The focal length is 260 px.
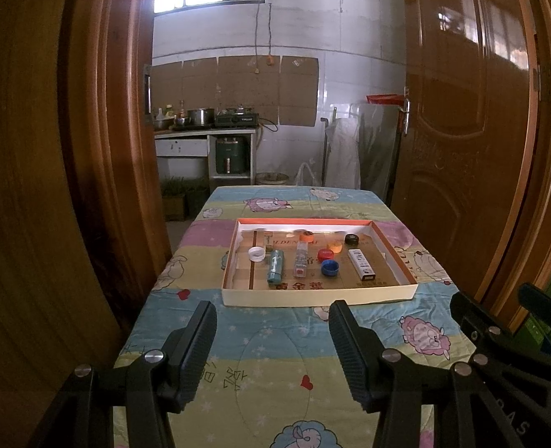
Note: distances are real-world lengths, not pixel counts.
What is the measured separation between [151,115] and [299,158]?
2031mm

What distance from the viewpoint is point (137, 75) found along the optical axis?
0.946 ft

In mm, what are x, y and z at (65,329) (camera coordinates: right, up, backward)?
(-218, -105, -180)

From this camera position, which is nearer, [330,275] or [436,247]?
[330,275]

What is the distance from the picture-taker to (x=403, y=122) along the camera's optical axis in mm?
1117

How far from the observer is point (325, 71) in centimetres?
199.1

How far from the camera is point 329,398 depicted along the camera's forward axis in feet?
0.734

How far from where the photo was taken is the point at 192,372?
0.249 feet

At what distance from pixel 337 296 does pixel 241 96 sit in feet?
7.141

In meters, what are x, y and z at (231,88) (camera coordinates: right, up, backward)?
(-0.389, 1.228, -2.051)

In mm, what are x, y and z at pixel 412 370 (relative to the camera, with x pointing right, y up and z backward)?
(44, -46, -63)

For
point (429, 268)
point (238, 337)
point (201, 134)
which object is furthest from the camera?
point (201, 134)

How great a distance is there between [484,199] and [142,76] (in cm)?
87.1

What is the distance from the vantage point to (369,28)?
5.827ft

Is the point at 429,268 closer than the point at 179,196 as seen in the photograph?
Yes

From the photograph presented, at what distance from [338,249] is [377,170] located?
1.401 meters

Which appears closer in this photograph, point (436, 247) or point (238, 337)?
point (238, 337)

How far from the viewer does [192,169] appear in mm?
2095

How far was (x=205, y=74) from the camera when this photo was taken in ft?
6.511

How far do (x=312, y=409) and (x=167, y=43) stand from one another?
107.50 inches

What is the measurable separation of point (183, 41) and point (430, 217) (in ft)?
7.959

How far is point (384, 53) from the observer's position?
188.0cm

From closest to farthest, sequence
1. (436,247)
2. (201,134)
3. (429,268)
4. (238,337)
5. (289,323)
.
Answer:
1. (238,337)
2. (289,323)
3. (429,268)
4. (436,247)
5. (201,134)
